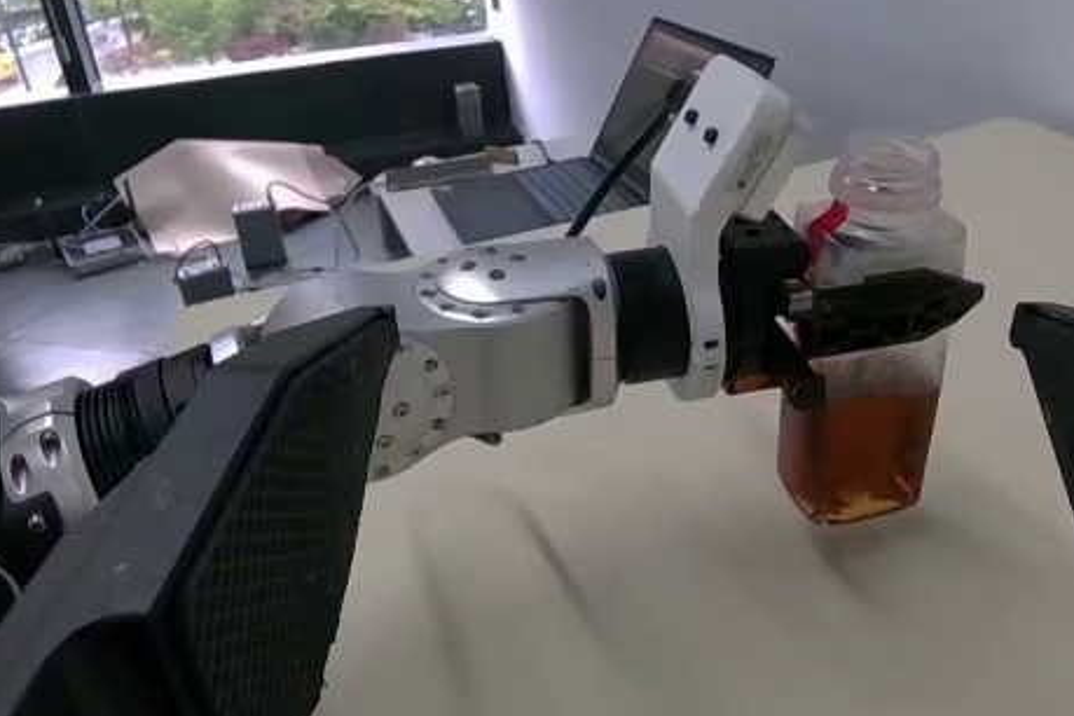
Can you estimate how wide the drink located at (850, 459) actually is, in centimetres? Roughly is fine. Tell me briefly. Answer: The width across the drink located at (850, 459) works out to 6 cm.
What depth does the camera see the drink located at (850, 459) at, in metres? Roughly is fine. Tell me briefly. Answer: The distance from the camera to the drink located at (850, 459) is 0.35 m.
